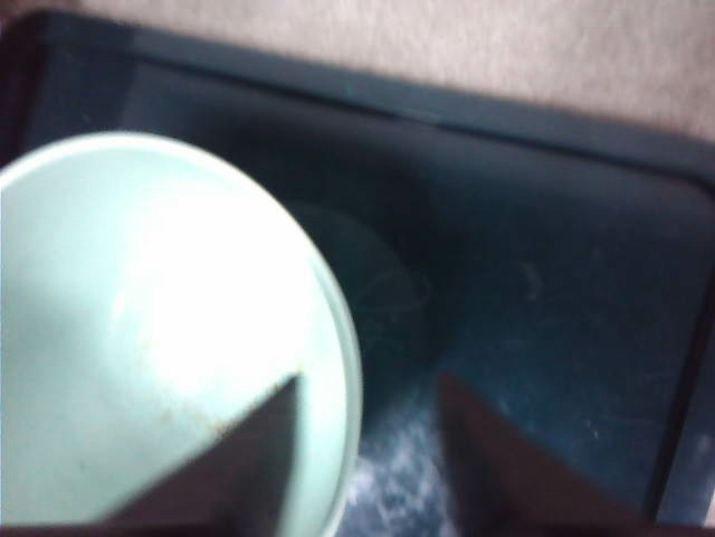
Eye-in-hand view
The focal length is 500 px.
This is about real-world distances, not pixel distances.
how far apart point column 435, row 405 and point column 226, row 443 Point column 435, row 405 and point column 226, row 443 sit about 82 millimetres from each other.
Point column 55, row 387: how much farther than point column 226, row 443? Point column 55, row 387 is farther from the camera than point column 226, row 443 by 63 millimetres.
For this image, is the camera closer to point column 676, row 258 or not, when compared with point column 465, row 508? Return a boolean. False
Estimate how far from the lens point column 435, row 405 is. The estimated depth of point column 435, row 405 from the camera is 155 millimetres.
